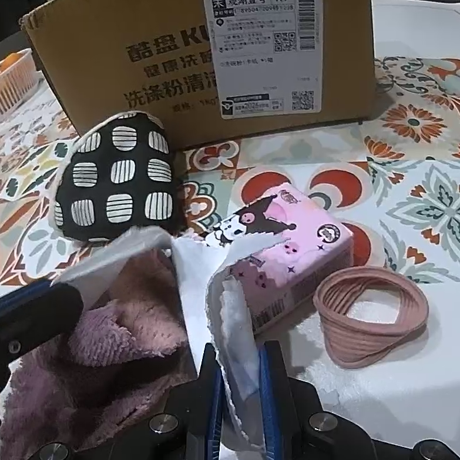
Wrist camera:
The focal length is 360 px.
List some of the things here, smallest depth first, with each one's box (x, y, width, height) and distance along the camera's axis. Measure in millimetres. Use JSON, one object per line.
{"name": "pink hair tie", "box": [314, 266, 115, 102], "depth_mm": 142}
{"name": "pink tissue pack", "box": [206, 183, 146, 150], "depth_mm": 152}
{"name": "black and white pouch", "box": [49, 111, 133, 132], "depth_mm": 210}

